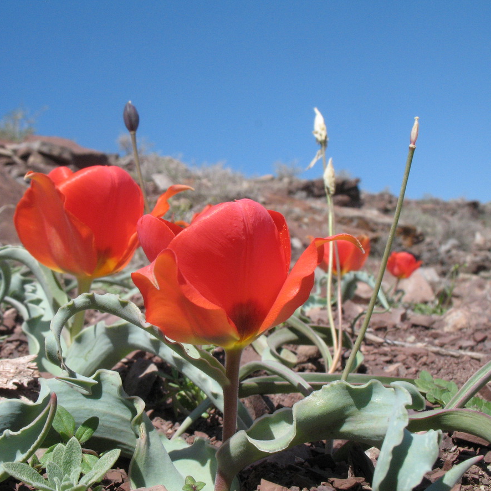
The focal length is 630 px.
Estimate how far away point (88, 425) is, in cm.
28.7
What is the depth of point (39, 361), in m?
0.360
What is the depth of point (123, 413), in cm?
29.1
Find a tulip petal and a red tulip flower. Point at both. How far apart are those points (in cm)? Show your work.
Tulip petal: pixel (235, 259), depth ≈ 23.7 cm
Red tulip flower: pixel (224, 275), depth ≈ 23.9 cm
Offset across the image ≈ 0.7 cm
Depth offset = 23.9 − 23.7 = 0.2 cm
Straight-line distance = √(offset across the image² + depth offset²) = √(0.7² + 0.2²) = 0.7 cm
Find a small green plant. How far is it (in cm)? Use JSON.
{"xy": [450, 389], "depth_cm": 33.5}
